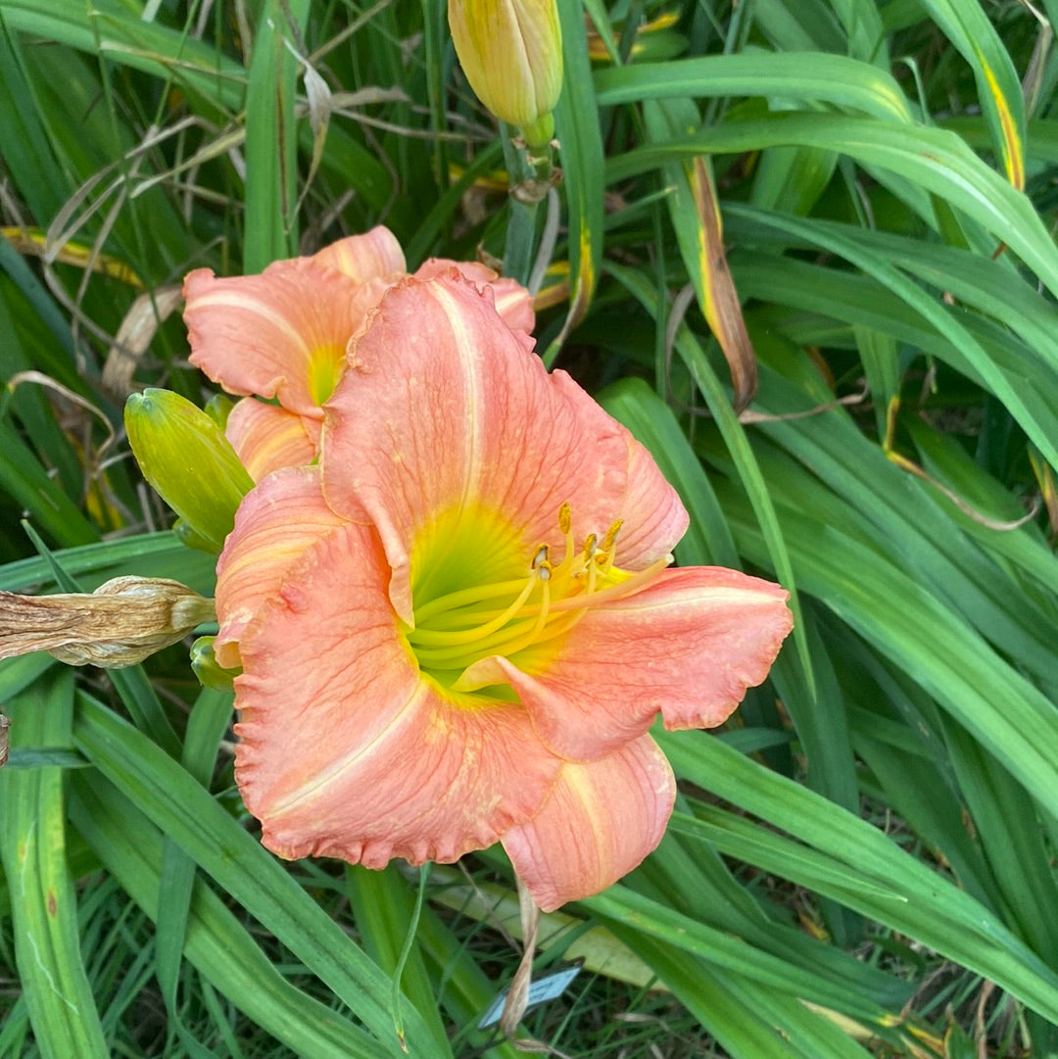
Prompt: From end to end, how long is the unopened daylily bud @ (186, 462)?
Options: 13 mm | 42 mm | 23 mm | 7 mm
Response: 42 mm

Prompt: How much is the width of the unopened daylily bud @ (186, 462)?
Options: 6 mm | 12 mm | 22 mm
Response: 22 mm

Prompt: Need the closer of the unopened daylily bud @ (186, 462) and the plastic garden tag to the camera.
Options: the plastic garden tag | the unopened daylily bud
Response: the unopened daylily bud

